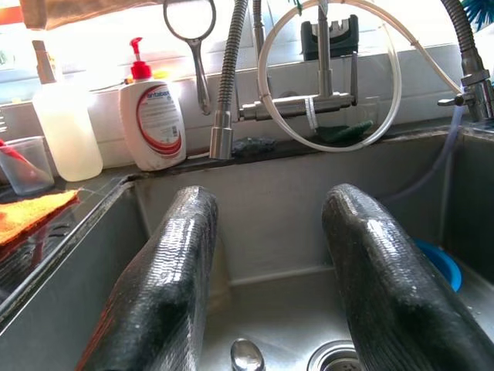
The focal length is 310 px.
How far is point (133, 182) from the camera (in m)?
0.473
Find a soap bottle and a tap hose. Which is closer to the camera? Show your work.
Soap bottle: at (153, 119), depth ~ 45.6 cm
Tap hose: at (229, 69), depth ~ 31.2 cm
Compare the depths: 31.2 < 45.6
Answer: tap hose
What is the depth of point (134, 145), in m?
0.463
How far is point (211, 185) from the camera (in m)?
0.488
